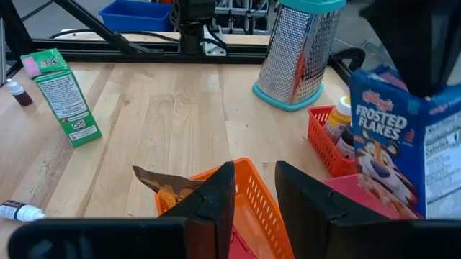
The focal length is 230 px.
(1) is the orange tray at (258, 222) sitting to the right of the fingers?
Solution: Yes.
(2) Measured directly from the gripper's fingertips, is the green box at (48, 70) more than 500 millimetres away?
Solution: No.
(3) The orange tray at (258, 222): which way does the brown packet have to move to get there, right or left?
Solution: Right.
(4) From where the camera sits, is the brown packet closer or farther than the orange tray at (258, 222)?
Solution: Closer.
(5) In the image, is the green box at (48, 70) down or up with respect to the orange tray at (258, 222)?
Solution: Up.
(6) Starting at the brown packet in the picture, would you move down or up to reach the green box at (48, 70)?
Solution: Up.
